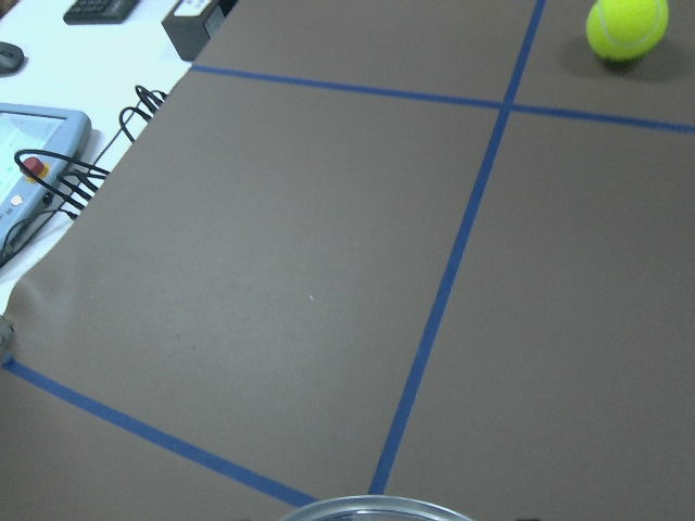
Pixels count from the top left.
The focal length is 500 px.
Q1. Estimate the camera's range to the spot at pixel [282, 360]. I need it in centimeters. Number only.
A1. 40.6

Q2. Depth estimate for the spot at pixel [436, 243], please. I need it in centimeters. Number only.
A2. 43.6

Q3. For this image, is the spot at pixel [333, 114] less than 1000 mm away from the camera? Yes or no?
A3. yes

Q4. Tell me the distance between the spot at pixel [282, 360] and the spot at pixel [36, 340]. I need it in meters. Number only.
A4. 0.245

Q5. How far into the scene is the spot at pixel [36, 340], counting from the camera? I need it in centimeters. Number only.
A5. 46.8

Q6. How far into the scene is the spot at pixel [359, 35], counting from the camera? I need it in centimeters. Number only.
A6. 61.0

